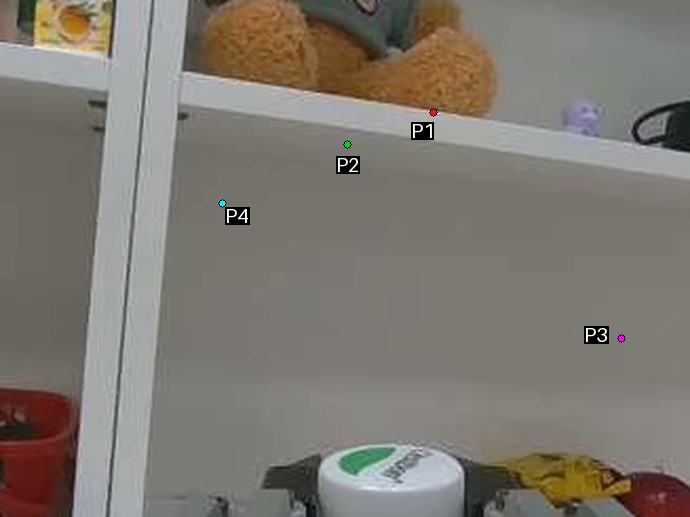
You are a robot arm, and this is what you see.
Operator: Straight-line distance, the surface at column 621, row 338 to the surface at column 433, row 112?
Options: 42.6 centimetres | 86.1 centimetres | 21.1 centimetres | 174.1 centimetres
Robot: 42.6 centimetres
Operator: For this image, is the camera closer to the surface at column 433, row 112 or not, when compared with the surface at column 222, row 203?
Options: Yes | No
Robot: Yes
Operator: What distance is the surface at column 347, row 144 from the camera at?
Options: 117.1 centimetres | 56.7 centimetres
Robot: 56.7 centimetres
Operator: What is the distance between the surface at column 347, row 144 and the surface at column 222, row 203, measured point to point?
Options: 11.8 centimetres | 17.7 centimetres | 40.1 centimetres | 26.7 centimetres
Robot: 17.7 centimetres
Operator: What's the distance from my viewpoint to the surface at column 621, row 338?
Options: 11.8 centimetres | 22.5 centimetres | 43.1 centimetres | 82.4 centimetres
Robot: 82.4 centimetres
